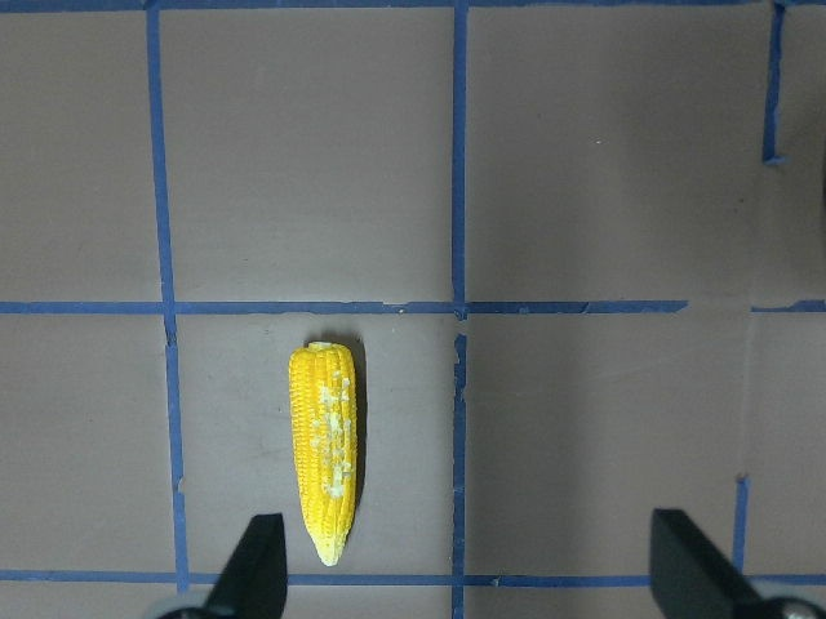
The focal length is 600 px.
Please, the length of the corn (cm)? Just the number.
18.3
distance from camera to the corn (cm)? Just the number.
45.1
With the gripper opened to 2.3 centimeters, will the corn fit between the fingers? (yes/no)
No.
